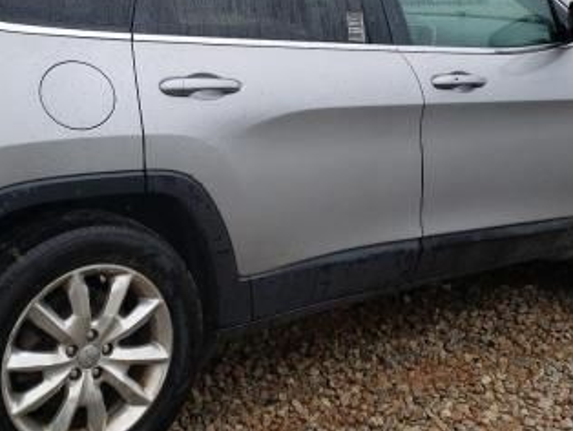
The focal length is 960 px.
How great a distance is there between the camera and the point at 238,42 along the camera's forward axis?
2.82 metres

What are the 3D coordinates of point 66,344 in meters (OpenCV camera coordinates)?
(-0.59, 0.35, 2.56)

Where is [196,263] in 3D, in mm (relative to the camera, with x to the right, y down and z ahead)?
(-266, 142, 2835)

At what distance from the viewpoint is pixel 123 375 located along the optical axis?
2.69 meters

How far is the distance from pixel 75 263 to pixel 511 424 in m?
1.58

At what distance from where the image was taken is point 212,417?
3.18m

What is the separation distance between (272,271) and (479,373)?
3.43 feet

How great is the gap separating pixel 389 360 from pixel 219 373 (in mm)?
641

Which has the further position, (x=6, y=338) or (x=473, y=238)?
(x=473, y=238)

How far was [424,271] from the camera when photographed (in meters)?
3.44

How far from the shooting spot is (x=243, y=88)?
2.76 metres

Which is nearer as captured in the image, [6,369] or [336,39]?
[6,369]

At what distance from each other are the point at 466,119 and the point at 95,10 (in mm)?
1410

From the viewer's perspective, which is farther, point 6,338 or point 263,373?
point 263,373

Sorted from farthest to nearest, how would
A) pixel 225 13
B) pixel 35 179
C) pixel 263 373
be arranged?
pixel 263 373, pixel 225 13, pixel 35 179

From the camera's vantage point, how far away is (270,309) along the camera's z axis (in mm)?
3018

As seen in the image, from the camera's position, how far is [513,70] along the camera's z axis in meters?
3.58

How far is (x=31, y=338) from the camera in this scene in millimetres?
2550

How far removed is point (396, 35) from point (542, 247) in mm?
1126

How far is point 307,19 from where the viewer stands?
303 cm

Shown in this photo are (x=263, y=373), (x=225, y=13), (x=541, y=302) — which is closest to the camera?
(x=225, y=13)

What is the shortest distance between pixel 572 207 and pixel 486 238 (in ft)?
1.68

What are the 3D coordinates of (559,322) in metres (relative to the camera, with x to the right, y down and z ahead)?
(1.10, 0.43, 4.10)
